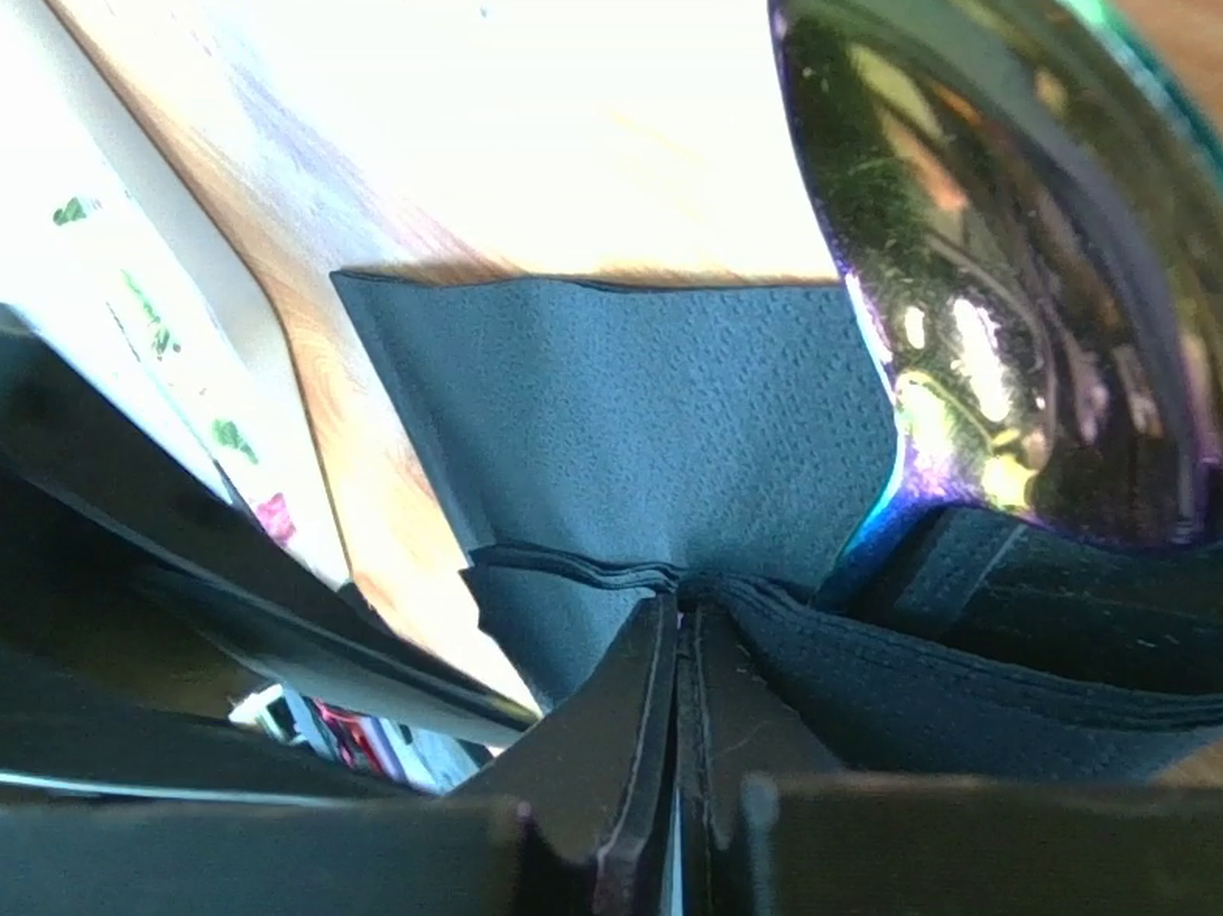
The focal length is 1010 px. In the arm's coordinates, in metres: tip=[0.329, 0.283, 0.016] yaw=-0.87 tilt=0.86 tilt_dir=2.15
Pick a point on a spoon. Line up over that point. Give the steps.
Spoon: at (1061, 254)
Spot straight below the gripper: (688, 611)
Gap right in the picture: about 0.044 m
Gap up in the picture: about 0.083 m
Picture right, in the arm's axes = (cos(yaw), sin(yaw)) = (cos(-0.87), sin(-0.87)) = (0.645, -0.764)
Picture up, in the arm's axes = (-sin(yaw), cos(yaw)) = (0.764, 0.645)
Move = gap right * picture right + gap up * picture up = 0.044 * (0.645, -0.764) + 0.083 * (0.764, 0.645) = (0.092, 0.020) m
Target = tip + move = (0.329, 0.283) + (0.092, 0.020) = (0.421, 0.303) m
Distance to move = sqrt(0.092^2 + 0.020^2) = 0.094 m
Already lined up (within 0.02 m)? 0.094 >= 0.02, so no
